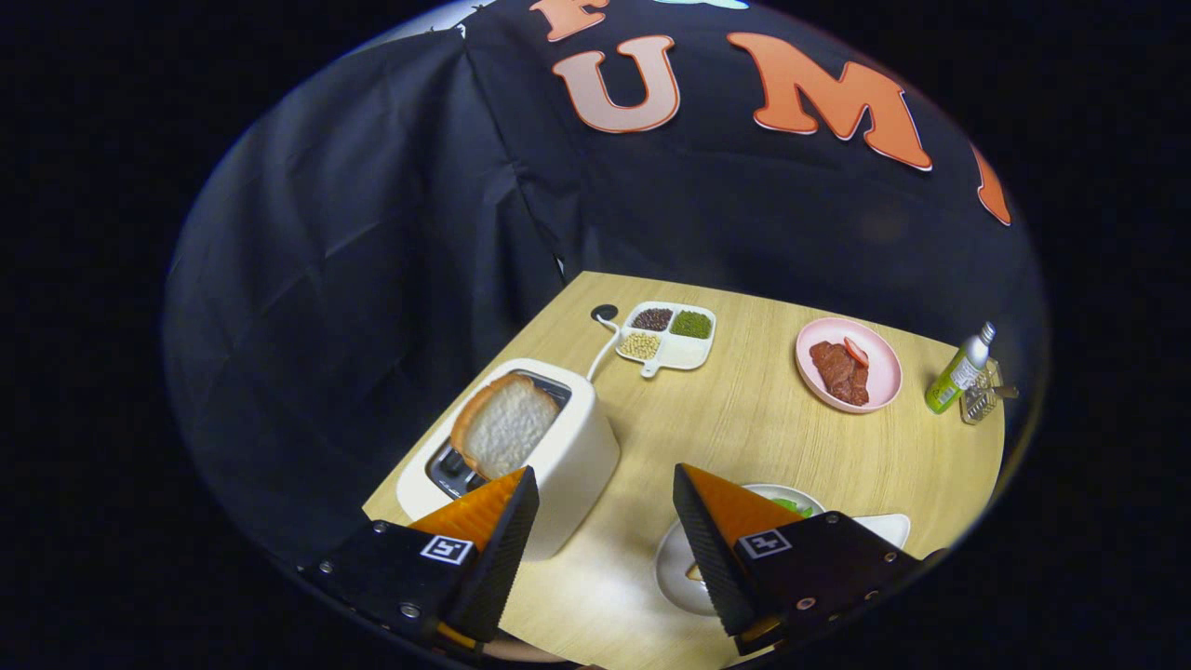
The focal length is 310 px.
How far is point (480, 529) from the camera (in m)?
0.079
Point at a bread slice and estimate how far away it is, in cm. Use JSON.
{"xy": [506, 415], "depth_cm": 20.7}
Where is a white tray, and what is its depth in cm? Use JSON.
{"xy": [684, 350], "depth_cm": 47.2}
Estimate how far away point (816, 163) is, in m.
0.352
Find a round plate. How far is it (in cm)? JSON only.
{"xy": [829, 328], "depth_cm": 43.6}
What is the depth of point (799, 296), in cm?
60.0
